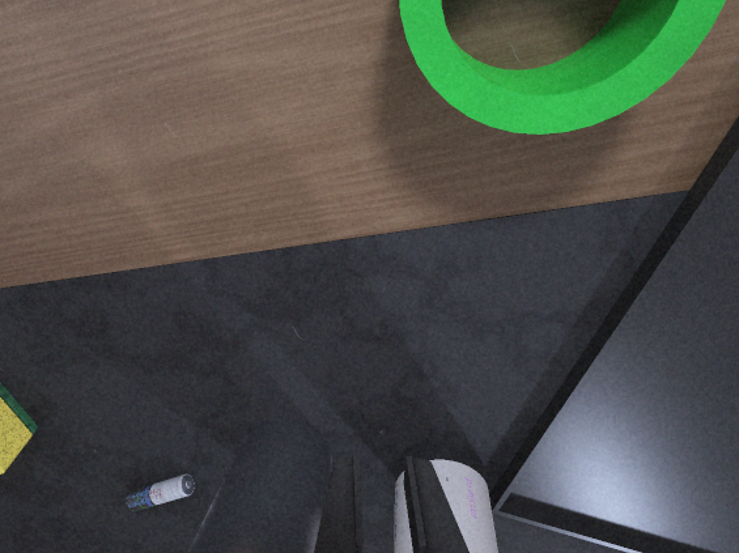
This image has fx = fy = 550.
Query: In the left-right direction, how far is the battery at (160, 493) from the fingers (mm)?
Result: 128 millimetres left.
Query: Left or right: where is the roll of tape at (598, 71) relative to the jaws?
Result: right
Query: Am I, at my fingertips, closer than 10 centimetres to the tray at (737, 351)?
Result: nope
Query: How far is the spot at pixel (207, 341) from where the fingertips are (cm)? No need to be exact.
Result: Distance is 23 centimetres.
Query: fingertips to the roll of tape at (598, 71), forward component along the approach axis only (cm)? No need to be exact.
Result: 13 centimetres.
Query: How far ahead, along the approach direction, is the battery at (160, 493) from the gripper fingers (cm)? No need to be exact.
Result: Around 19 centimetres forward.
